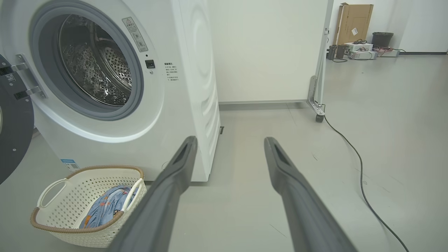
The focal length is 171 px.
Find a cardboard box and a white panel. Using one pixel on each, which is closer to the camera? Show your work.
Cardboard box: pixel (353, 21), depth ~ 230.4 cm
White panel: pixel (266, 48), depth ~ 92.4 cm
Compare the depths: 92.4 < 230.4
Closer to the camera: white panel
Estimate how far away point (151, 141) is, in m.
0.56
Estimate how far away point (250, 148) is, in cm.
84.2
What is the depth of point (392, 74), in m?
1.62
